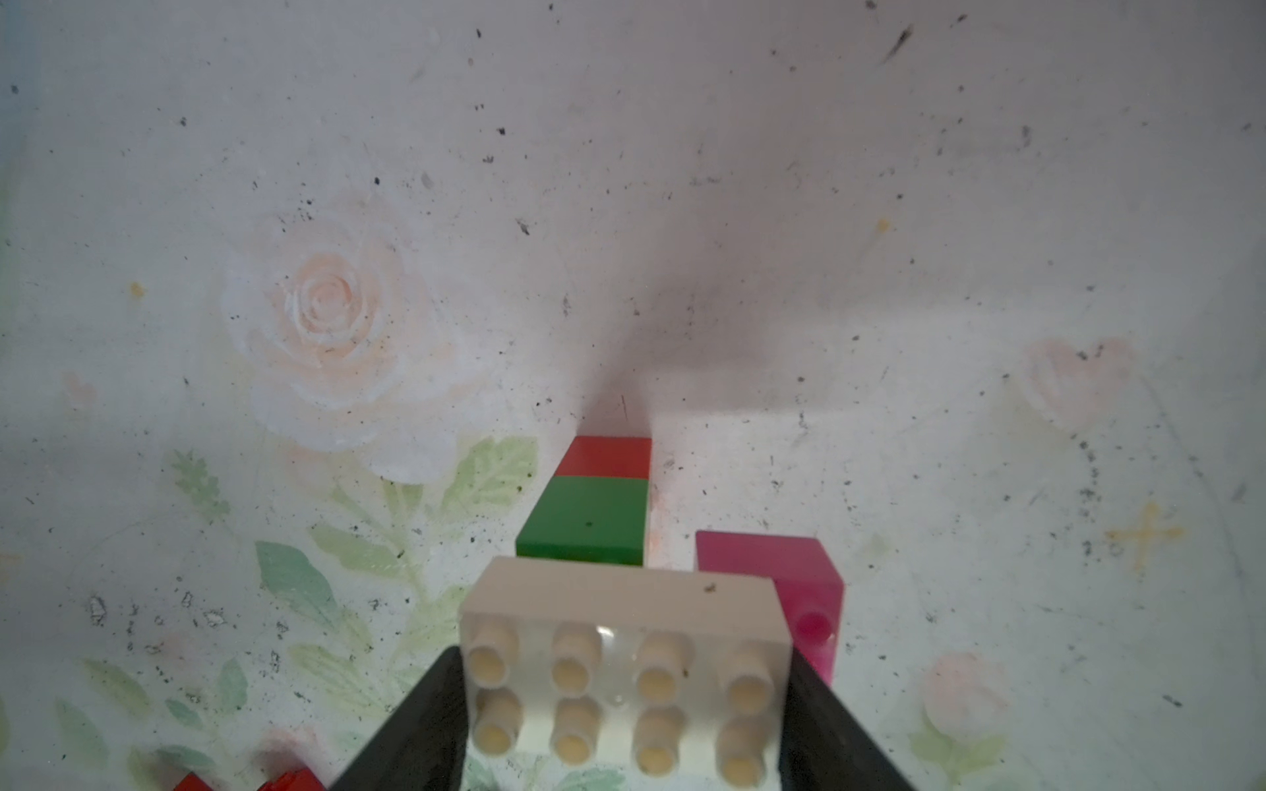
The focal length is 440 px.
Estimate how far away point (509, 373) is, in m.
0.180
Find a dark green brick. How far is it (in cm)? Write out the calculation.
Position in the image: (587, 523)
Edge pixels: (530, 514), (645, 523)
Size in pixels = √((645 − 530)² + (523 − 514)²) = 115 px
Physical size ≈ 3.4 cm
Depth = focal length × physical size ÷ size in pixels = 440 × 3.4 ÷ 115 = 13.0 cm
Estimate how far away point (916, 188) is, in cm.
15.0
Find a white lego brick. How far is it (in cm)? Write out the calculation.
Position in the image: (630, 666)
Edge pixels: (463, 653), (785, 686)
Size in pixels = √((785 − 463)² + (686 − 653)²) = 324 px
Physical size ≈ 6.0 cm
Depth = focal length × physical size ÷ size in pixels = 440 × 6.0 ÷ 324 = 8.1 cm
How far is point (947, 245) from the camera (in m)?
0.153
